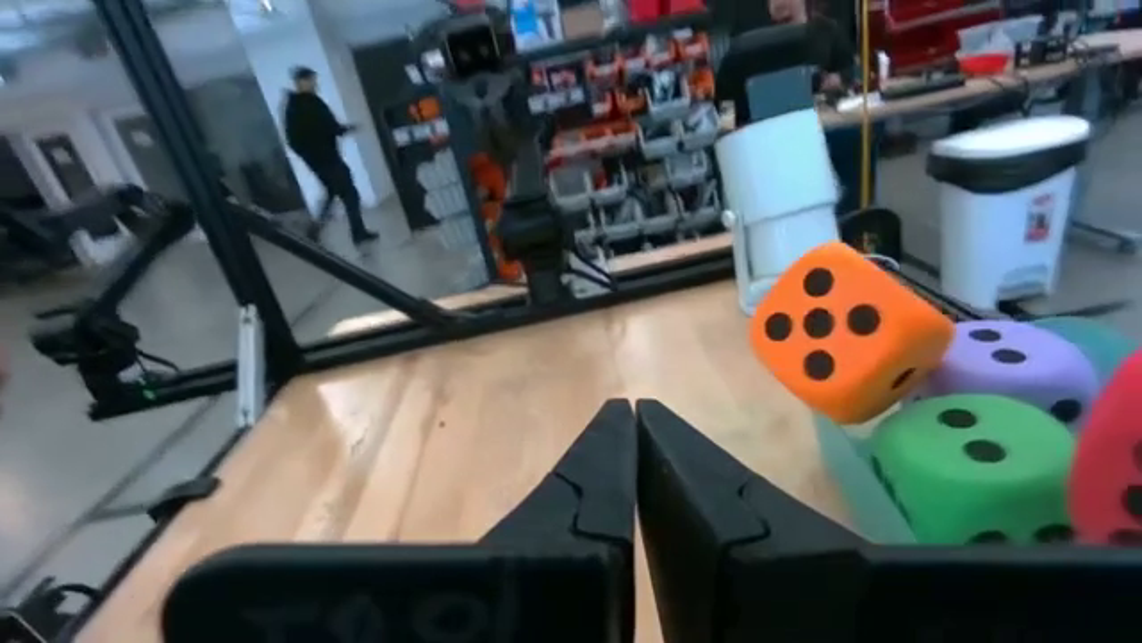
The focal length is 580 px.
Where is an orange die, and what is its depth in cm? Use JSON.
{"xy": [850, 338], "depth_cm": 29.5}
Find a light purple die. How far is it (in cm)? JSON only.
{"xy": [1009, 359], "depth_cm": 32.2}
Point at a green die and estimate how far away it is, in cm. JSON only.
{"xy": [973, 452], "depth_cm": 26.6}
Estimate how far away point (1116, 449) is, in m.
0.182
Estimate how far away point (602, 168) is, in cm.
210.6
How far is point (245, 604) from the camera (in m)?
0.036
